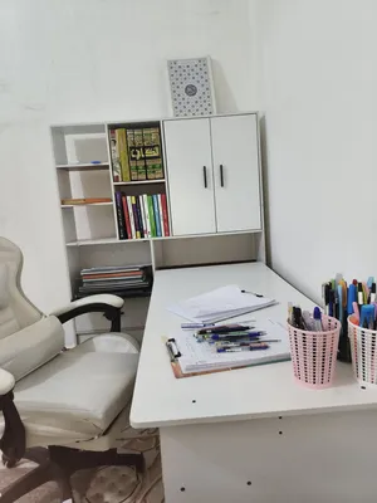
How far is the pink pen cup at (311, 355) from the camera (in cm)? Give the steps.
Endpoints: (322, 314), (322, 387)
Real span ≈ 14.6 cm
Span in pixels = 387 - 314 = 73 px
Focal length ≈ 330 px
Depth = focal length * real span / span in pixels = 330 * 14.6 / 73 = 66.0 cm
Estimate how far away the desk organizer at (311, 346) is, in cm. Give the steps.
Endpoints: (323, 314), (323, 387)
Real span ≈ 14.6 cm
Span in pixels = 387 - 314 = 73 px
Depth = focal length * real span / span in pixels = 330 * 14.6 / 73 = 66.0 cm
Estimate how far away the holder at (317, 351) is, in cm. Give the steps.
Endpoints: (323, 314), (323, 387)
Real span ≈ 14.6 cm
Span in pixels = 387 - 314 = 73 px
Depth = focal length * real span / span in pixels = 330 * 14.6 / 73 = 66.0 cm
